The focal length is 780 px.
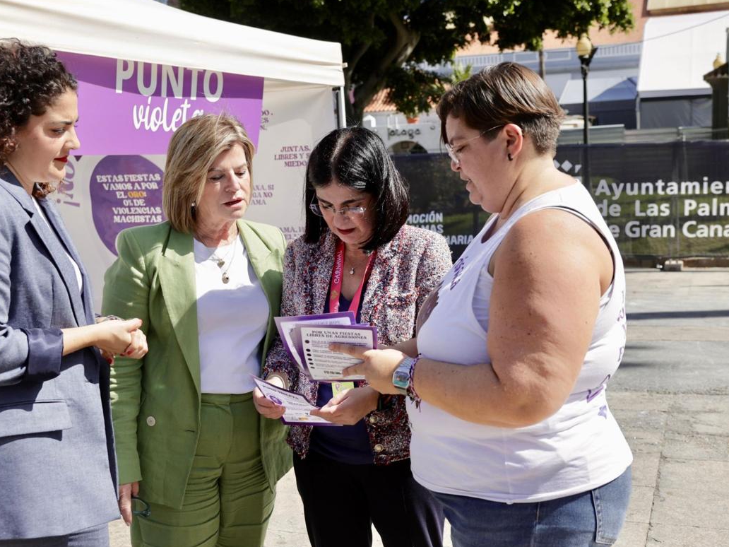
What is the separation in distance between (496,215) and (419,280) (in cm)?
58

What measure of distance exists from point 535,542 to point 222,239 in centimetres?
145

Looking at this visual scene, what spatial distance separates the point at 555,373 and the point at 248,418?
1.30m

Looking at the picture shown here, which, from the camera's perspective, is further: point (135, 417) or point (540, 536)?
point (135, 417)

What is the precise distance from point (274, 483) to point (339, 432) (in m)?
0.37

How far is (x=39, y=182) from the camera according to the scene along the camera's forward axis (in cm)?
203

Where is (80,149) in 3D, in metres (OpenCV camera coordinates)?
(-1.41, -0.62, 3.90)

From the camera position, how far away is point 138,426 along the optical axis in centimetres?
248

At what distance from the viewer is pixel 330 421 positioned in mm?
2289

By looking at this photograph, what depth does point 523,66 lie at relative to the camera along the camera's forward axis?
1.74 meters

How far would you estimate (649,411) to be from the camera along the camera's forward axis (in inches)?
225

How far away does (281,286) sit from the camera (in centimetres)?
266

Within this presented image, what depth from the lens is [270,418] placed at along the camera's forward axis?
2.49 meters

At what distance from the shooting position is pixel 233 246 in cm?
265

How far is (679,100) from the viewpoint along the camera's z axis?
98.8 feet

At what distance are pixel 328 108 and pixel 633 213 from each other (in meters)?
7.43

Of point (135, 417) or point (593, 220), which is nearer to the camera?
point (593, 220)

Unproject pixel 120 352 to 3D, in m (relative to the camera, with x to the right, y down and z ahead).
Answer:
(-0.64, 0.21, 2.05)

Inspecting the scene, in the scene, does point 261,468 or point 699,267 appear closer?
point 261,468

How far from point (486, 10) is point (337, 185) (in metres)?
16.2

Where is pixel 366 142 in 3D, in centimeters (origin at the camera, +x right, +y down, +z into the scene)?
(1, -41, 245)

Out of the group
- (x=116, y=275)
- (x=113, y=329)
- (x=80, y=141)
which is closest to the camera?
(x=113, y=329)

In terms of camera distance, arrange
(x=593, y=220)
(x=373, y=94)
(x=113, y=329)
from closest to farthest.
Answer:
(x=593, y=220) → (x=113, y=329) → (x=373, y=94)
